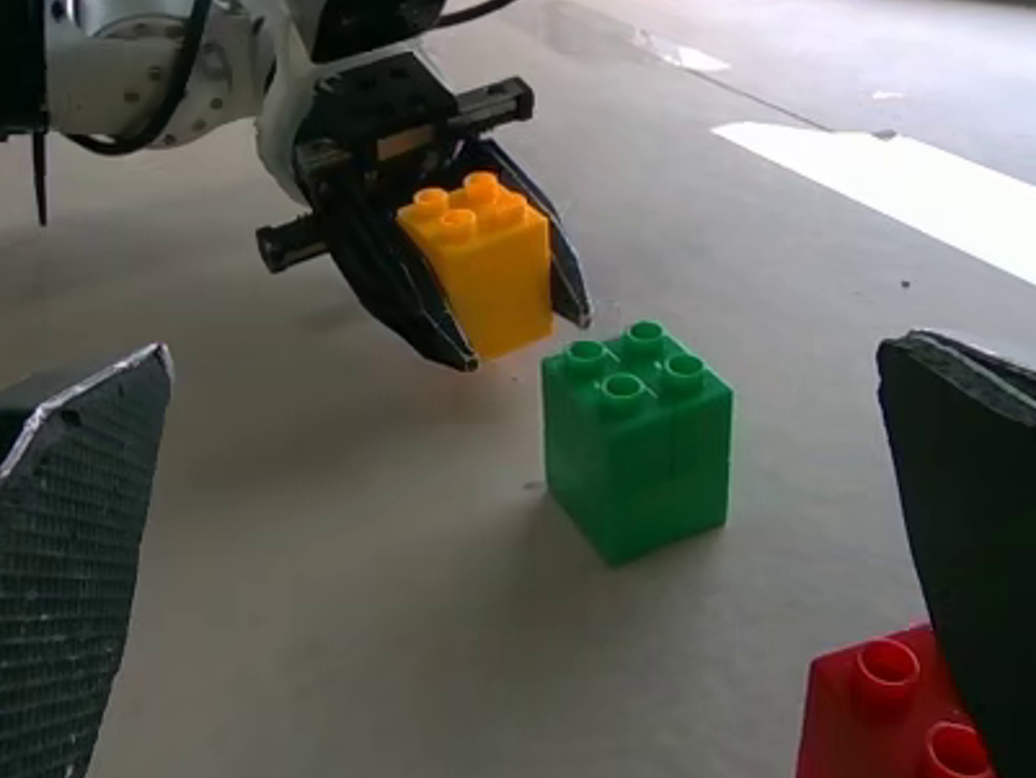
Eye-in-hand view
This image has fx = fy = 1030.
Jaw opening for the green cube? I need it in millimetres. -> About 42 mm
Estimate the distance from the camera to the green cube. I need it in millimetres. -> About 218 mm
